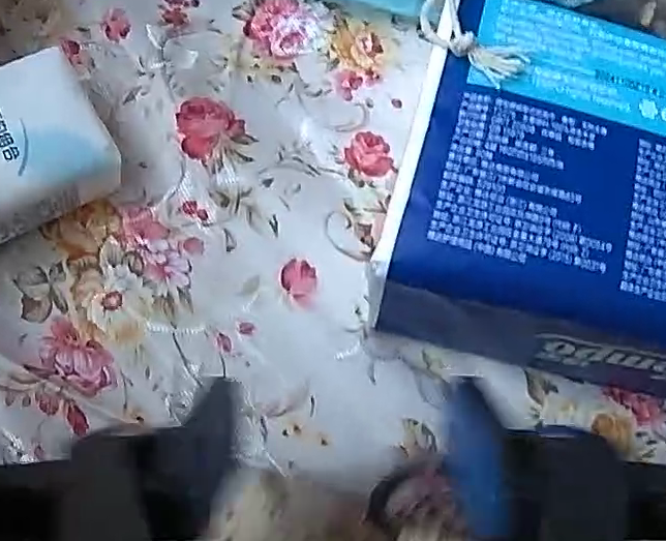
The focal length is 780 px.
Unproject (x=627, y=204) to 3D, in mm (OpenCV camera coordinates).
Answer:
(71, -15, 176)

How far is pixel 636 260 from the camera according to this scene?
172 millimetres

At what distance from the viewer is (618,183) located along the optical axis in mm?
178

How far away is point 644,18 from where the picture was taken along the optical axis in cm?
20.2

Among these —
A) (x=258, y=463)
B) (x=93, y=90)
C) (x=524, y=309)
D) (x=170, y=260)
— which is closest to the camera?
(x=524, y=309)

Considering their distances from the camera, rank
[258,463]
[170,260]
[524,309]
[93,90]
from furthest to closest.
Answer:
[93,90], [170,260], [258,463], [524,309]

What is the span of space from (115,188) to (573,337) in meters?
0.146

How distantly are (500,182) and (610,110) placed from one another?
0.038 m

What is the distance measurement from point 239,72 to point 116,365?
0.347ft

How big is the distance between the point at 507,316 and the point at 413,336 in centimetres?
4.1

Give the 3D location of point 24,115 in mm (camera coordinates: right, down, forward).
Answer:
(-92, -45, 215)

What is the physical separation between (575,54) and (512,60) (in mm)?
20

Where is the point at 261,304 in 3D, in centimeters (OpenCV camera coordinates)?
(-2.1, 1.0, 22.7)

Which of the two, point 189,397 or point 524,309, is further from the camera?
point 189,397

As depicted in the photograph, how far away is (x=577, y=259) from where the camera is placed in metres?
0.172

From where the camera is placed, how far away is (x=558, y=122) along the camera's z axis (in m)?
0.184

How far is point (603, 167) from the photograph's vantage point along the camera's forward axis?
7.08 inches

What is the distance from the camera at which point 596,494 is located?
0.084 m

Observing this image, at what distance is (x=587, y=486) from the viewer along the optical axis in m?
0.086

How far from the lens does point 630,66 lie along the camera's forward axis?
7.50 inches

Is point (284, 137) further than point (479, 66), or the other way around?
point (284, 137)

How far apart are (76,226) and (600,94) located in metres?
0.160

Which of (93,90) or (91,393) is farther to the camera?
(93,90)
